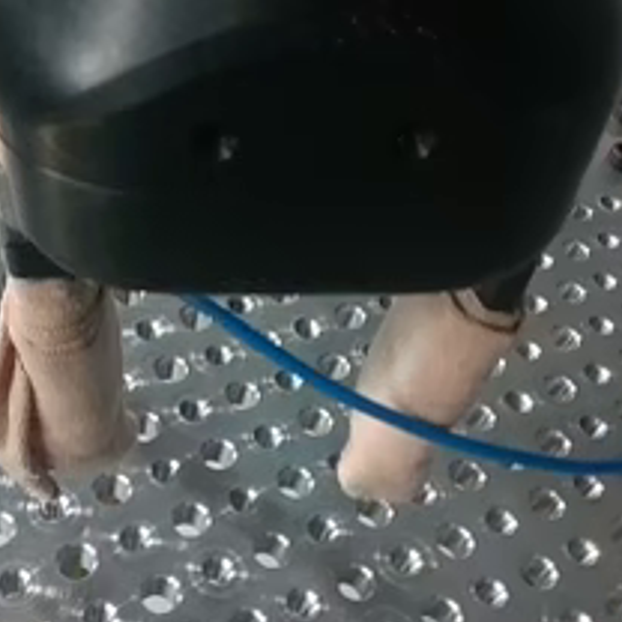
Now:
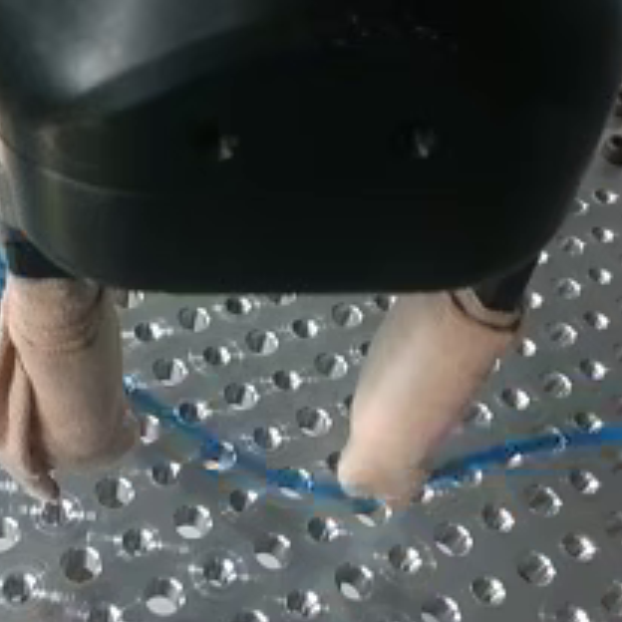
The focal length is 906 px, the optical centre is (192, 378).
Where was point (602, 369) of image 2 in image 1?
[607, 373]
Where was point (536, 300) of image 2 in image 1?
[541, 304]
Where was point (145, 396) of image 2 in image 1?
[145, 393]
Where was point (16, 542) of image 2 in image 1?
[11, 538]
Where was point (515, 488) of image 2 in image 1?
[519, 491]
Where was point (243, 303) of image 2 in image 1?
[245, 302]
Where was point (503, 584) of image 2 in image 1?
[506, 587]
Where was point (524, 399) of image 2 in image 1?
[528, 402]
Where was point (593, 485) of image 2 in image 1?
[598, 489]
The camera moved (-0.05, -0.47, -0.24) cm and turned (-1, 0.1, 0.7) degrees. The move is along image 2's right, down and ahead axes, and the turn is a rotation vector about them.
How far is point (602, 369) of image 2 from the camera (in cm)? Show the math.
Same point in image 1: (607, 373)
Lens distortion: small
With the camera's turn undone = (607, 373) rotated by (1, -0.1, -0.7) degrees = (605, 352)
Disparity in y = 352 - 369 = -17 px
Pixels from centre = 352 - 378 = -26 px
Depth = (focal length · move down - pixels from centre · move ahead) / disparity = (906 · (-0.47) - (-26) · (-0.24)) / (-17) = (-425.82 - 6.24) / (-17) = -432.06 / (-17) = 25.4 cm
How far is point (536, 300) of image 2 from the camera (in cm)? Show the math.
Same point in image 1: (541, 304)
Lens distortion: small
With the camera's turn undone = (541, 304) rotated by (1, -0.1, -0.7) degrees = (539, 284)
Disparity in y = 284 - 300 = -16 px
Pixels from centre = 284 - 378 = -94 px
Depth = (focal length · move down - pixels from centre · move ahead) / disparity = (906 · (-0.47) - (-94) · (-0.24)) / (-16) = (-425.82 - 22.56) / (-16) = -448.38 / (-16) = 28.0 cm
